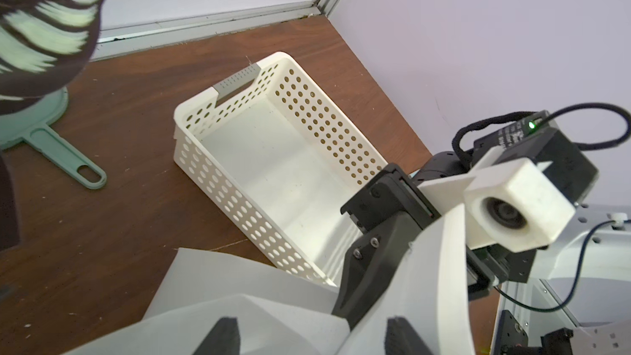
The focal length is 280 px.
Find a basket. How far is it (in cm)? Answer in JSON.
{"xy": [209, 176], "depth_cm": 31.8}
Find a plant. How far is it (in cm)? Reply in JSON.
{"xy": [8, 31], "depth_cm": 10.3}
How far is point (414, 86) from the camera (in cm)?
71.0
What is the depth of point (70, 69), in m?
0.13
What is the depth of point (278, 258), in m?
0.34
